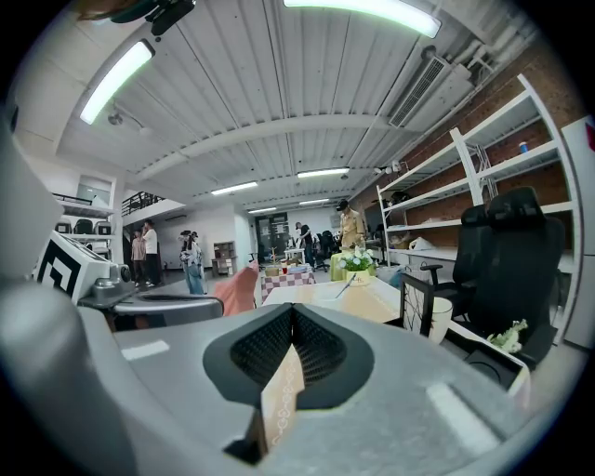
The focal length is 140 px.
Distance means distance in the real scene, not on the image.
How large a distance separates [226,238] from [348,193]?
4880 millimetres

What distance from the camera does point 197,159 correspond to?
2.322 m

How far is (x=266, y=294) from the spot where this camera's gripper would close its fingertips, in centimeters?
162.7

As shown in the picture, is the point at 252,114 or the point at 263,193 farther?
the point at 263,193

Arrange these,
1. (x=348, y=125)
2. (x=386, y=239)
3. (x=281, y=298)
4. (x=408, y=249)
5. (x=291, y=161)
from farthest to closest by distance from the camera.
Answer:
1. (x=291, y=161)
2. (x=386, y=239)
3. (x=408, y=249)
4. (x=348, y=125)
5. (x=281, y=298)

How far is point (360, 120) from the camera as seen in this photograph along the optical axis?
1.723 metres

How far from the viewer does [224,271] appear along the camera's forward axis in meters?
4.906

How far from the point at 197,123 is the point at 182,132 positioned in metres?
0.330

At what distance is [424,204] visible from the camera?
2099mm

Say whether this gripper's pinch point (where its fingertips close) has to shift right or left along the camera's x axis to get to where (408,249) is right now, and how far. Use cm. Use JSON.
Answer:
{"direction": "right", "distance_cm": 214.7}

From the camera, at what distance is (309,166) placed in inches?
135.42

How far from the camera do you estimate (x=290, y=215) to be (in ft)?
16.488

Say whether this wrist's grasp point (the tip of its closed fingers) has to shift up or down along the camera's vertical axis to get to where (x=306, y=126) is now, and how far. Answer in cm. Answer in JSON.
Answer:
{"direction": "up", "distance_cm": 169.8}

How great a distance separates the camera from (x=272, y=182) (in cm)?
392.8

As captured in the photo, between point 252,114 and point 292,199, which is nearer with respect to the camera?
point 252,114

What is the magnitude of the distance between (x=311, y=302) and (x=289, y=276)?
3.445 feet

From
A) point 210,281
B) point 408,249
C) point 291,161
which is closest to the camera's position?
point 408,249

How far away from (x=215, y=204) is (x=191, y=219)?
1.183 m

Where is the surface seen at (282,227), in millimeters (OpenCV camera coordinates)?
(-469, -293, 4992)

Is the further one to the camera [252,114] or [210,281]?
[210,281]

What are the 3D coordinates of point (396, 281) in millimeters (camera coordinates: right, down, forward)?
(1724, 781, 2017)

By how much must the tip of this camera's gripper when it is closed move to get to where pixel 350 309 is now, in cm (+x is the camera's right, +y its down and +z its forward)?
(20.3, 21.1, 34.2)

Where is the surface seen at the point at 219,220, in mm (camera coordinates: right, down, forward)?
(-2722, -530, 4692)

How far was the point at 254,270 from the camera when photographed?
1372 millimetres

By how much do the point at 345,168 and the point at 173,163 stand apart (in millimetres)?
3521

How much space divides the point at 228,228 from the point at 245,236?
30.05 inches

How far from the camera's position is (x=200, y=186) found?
136.55 inches
